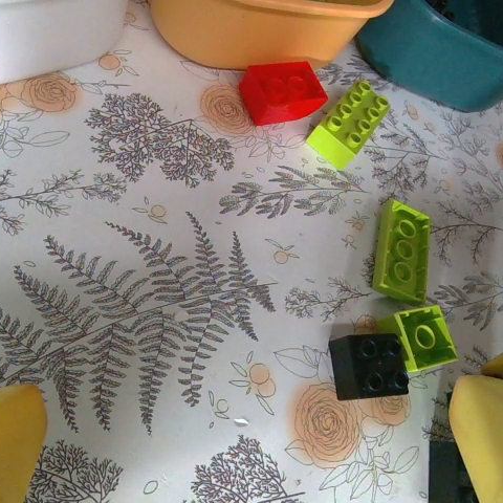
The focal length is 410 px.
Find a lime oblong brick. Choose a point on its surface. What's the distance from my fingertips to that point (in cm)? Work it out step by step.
Where the fingertips would meet: pixel (247, 401), depth ≈ 9.4 cm
Lime oblong brick: pixel (339, 136), depth ≈ 26.0 cm
Ahead = object depth - fingertip depth = 26.0 - 9.4 = 16.6 cm
Right of the fingertips ≈ 6.2 cm
Down from the fingertips ≈ -10.8 cm
Straight-line distance = √(ahead² + right² + down²) = √(16.6² + 6.2² + (-10.8)²) = 20.8 cm
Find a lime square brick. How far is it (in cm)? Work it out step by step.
Position in the image: (420, 327)
Edges: (405, 310), (427, 367)
Span in the image = √((427 - 405)² + (367 - 310)²) = 61 px
True span ≈ 3.2 cm
Distance from the camera = focal length × true span / span in the image = 410 × 3.2 / 61 = 21.5 cm
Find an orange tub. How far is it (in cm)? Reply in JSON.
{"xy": [222, 34], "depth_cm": 23.8}
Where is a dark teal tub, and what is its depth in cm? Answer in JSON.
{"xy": [467, 62], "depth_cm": 29.5}
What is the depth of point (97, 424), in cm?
17.3
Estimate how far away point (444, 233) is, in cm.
29.0
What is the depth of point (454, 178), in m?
0.316
